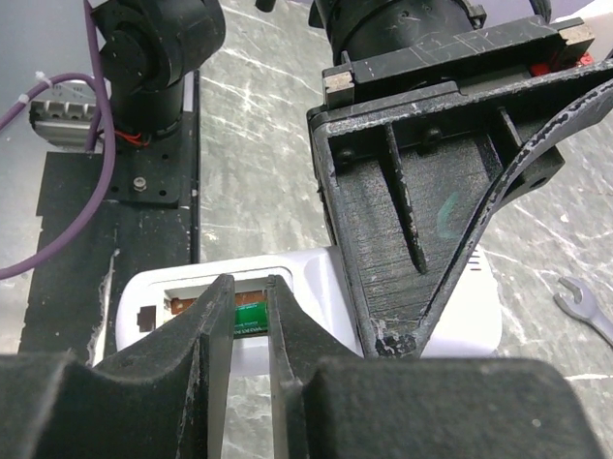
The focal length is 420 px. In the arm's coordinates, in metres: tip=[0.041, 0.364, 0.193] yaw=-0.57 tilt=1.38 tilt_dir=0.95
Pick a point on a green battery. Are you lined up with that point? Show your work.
Green battery: pixel (252, 317)
Going straight down, the gripper lands at: (245, 288)
Error right in the picture ≈ 0.002 m
Error up in the picture ≈ -0.011 m
Picture right, in the arm's axes = (cos(yaw), sin(yaw)) = (cos(-0.57), sin(-0.57)) = (0.842, -0.540)
Picture up, in the arm's axes = (-sin(yaw), cos(yaw)) = (0.540, 0.842)
Move = error right × picture right + error up × picture up = 0.002 × (0.842, -0.540) + (-0.011) × (0.540, 0.842) = (-0.004, -0.010) m
Goal = tip + move = (0.041, 0.364) + (-0.004, -0.010) = (0.037, 0.354) m
Distance to move = √((-0.004)² + (-0.010)²) = 0.011 m
Lined up (within 0.02 m)? 0.011 < 0.02, so yes
